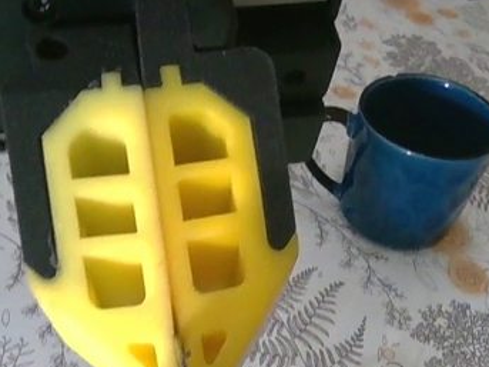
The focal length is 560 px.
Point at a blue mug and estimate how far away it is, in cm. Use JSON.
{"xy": [418, 157], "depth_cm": 31.4}
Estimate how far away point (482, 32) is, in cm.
59.8
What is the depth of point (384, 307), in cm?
35.0
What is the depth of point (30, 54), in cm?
11.3
